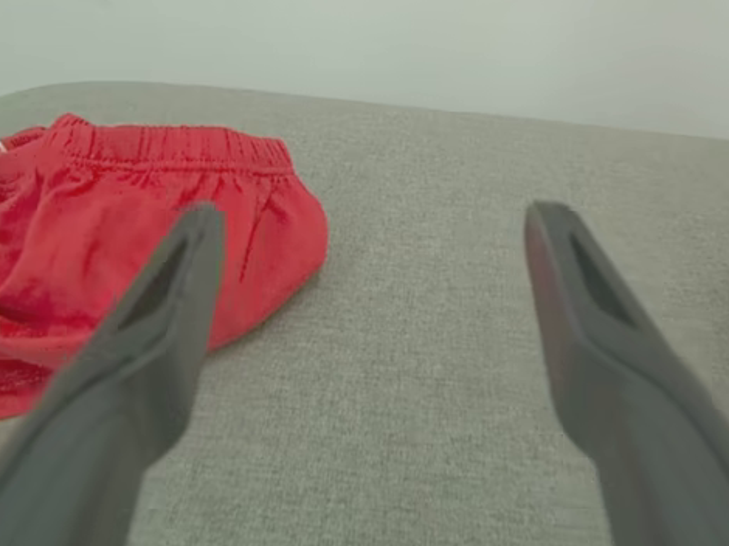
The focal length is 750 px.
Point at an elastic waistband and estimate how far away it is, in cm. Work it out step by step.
Position in the image: (154, 148)
Edges: (43, 137), (289, 156)
Size in the image = √((289 - 43)² + (156 - 137)²) = 247 px
Actual size ≈ 9.3 cm
Distance = focal length × actual size / size in the image = 750 × 9.3 / 247 = 28.2 cm
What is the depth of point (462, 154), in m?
0.41
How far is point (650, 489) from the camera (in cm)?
7.0
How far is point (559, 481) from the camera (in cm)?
23.0
